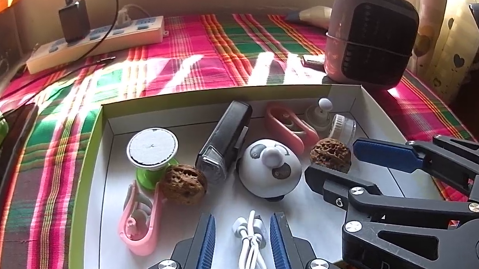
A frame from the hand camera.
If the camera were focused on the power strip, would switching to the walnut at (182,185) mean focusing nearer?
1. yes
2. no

1

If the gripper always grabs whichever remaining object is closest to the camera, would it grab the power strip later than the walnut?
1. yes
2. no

1

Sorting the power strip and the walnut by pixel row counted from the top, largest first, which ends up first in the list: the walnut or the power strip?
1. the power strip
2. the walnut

2

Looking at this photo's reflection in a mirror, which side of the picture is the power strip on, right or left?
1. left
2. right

2

